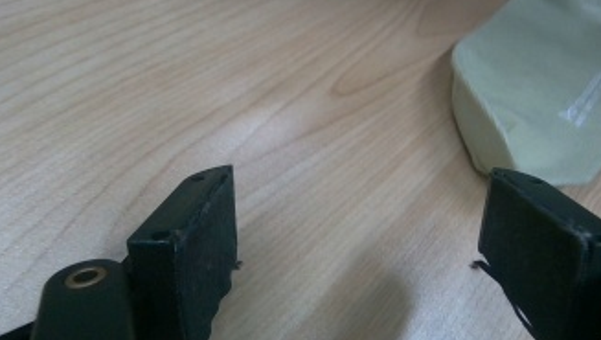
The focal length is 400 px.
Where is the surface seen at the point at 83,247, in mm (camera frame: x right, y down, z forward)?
(-54, 19, 102)

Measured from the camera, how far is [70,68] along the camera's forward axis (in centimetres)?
12.8

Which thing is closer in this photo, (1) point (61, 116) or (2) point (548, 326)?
(2) point (548, 326)

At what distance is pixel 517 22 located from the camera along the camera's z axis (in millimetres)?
195

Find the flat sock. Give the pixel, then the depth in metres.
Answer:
[559, 100], 0.170 metres

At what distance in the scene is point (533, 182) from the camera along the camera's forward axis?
83 millimetres

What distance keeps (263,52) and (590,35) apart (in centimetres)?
17.1

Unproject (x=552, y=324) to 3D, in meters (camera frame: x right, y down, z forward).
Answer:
(0.046, 0.028, 0.069)

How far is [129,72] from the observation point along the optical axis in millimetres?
132

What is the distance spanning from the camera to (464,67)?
15.9cm

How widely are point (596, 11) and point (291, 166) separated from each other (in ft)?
0.666

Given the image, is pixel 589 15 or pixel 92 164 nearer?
pixel 92 164

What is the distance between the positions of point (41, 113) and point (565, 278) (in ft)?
0.445

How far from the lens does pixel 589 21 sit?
204 mm

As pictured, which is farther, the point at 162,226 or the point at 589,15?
the point at 589,15

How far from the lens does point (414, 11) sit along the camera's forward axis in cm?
18.4

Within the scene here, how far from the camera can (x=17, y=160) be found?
0.110m

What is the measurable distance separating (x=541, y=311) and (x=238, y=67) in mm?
117
